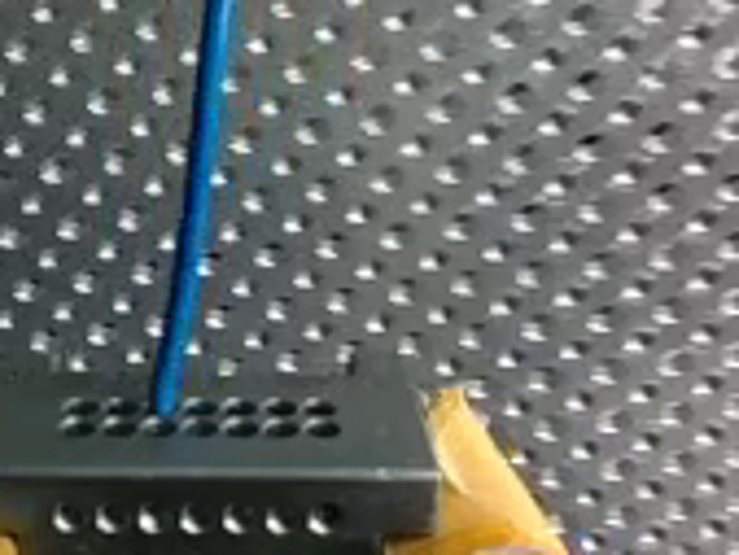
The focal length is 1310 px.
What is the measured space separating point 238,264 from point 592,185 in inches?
4.35

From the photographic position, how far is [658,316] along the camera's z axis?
43.6cm

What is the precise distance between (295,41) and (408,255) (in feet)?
0.261

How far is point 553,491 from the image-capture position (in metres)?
0.468

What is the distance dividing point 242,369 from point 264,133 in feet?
0.282

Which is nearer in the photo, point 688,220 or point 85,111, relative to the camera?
point 85,111

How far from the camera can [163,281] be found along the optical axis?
16.47 inches

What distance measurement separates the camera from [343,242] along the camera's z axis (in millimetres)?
420

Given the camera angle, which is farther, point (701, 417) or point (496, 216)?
point (701, 417)

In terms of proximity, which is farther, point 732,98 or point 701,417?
point 701,417

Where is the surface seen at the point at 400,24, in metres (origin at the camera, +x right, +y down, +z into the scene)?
(0.009, -0.073, 0.385)

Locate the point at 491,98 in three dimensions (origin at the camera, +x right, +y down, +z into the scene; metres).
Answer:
(0.035, -0.053, 0.395)

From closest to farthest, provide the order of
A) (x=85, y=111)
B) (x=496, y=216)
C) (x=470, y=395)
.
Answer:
(x=85, y=111) < (x=496, y=216) < (x=470, y=395)

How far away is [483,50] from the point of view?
0.387 meters

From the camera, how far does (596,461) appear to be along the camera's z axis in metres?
0.462

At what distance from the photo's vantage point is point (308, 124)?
1.313ft

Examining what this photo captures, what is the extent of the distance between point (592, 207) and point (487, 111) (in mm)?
49

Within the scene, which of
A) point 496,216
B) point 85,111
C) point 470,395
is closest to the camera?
point 85,111

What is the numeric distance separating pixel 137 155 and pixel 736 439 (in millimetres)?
220

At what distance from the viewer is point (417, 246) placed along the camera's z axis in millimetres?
417

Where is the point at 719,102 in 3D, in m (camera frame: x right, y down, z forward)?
(0.100, -0.051, 0.401)

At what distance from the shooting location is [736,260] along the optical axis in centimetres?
42.7

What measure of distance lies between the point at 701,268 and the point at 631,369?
1.56 inches
